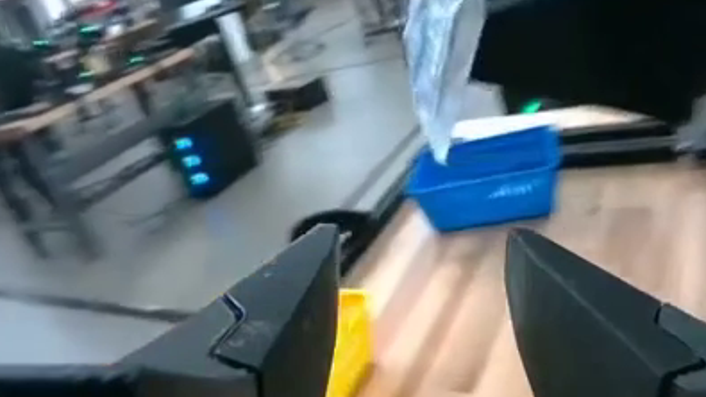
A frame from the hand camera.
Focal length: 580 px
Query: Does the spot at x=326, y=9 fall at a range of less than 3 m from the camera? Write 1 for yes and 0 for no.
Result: 0
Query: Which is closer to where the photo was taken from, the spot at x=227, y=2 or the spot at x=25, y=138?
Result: spot at x=25, y=138
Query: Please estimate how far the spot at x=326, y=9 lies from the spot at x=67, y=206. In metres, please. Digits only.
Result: 2.80
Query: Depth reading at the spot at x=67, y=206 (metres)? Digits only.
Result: 3.16
